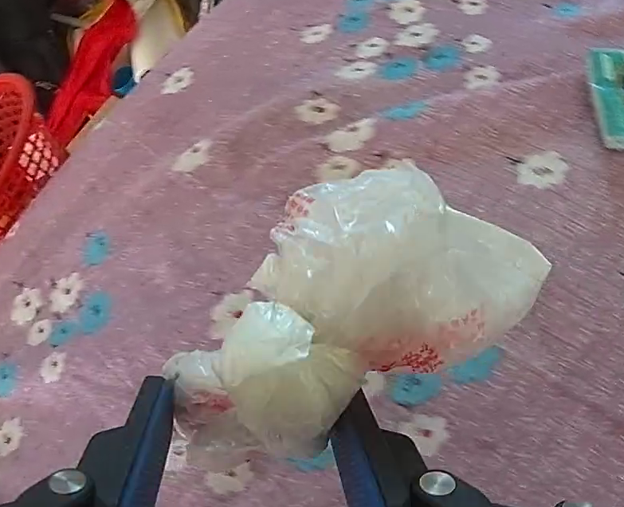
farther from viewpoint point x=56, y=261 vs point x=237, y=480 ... point x=56, y=261
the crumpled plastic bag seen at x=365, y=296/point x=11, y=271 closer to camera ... the crumpled plastic bag seen at x=365, y=296
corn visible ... false
